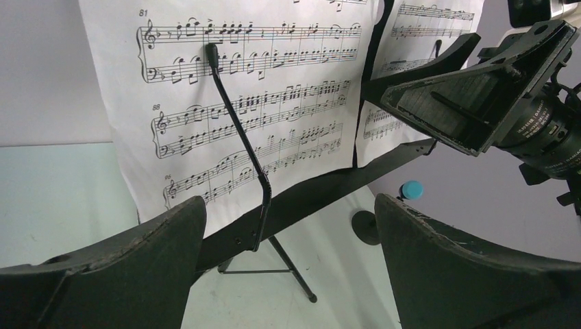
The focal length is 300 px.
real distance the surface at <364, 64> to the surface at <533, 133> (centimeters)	15.2
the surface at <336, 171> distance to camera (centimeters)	29.8
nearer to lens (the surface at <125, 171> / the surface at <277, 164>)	surface at <125, 171>
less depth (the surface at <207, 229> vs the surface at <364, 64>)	surface at <207, 229>
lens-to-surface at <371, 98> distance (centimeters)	26.1
